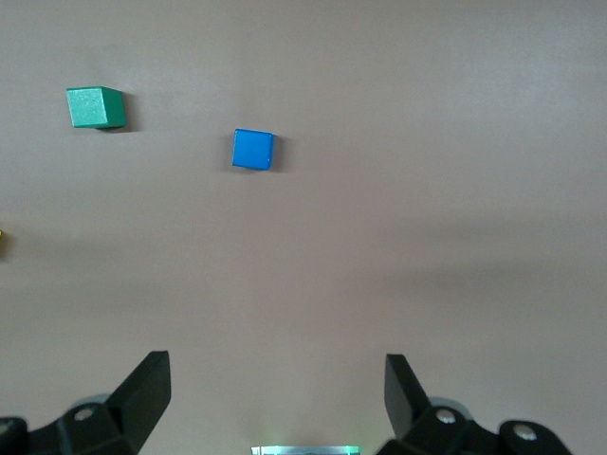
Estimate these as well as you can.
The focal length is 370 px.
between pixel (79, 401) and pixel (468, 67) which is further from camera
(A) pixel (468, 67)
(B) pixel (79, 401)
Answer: (B) pixel (79, 401)
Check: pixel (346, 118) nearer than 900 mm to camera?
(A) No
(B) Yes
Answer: (B) Yes
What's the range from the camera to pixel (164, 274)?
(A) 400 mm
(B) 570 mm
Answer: (B) 570 mm
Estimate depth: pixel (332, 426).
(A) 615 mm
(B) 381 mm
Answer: (A) 615 mm
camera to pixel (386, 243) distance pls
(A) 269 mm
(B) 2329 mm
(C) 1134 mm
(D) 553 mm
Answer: (D) 553 mm
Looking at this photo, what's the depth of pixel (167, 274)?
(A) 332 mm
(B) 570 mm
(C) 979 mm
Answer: (B) 570 mm
